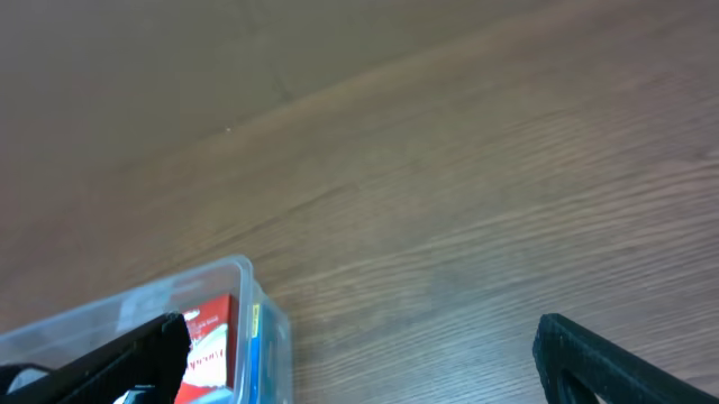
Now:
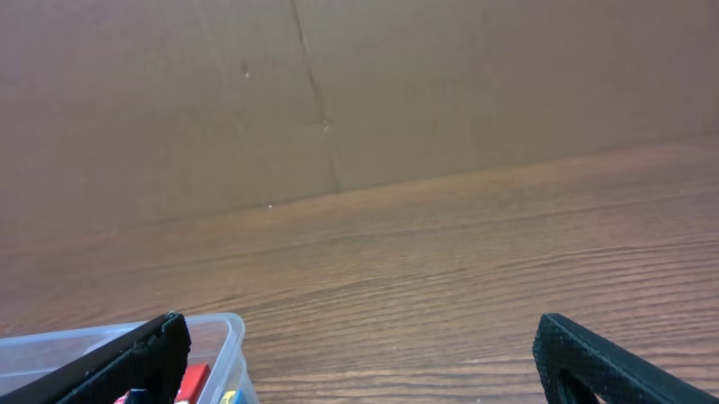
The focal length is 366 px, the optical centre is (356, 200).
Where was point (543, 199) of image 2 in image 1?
[480, 75]
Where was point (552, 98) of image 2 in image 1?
out of view
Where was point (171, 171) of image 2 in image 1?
[114, 117]
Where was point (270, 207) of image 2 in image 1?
[227, 130]
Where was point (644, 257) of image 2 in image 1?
[562, 121]
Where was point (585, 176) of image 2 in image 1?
[518, 42]
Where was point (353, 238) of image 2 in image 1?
[316, 149]
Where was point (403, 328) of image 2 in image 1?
[376, 223]
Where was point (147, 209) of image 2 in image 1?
[105, 159]
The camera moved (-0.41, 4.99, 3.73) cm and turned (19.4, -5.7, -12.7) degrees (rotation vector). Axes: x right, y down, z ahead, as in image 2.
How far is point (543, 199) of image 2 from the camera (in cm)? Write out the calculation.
Match in image 1: (480, 75)
Lens distortion: small
Without the rotation = (480, 75) rotated by (-19.4, 5.7, 12.7) degrees = (527, 234)
Disparity in y = 234 - 199 = 35 px
Pixels from centre = 234 - 200 = 34 px
Depth = (focal length × move down - pixels from centre × move ahead) / disparity = (366 × 4.99 - 34 × 3.73) / 35 = (1826.34 - 126.82) / 35 = 1699.52 / 35 = 48.6 cm
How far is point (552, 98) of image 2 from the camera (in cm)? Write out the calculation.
Match in image 1: out of view, so can't triangulate
Depth ≈ 55.8 cm
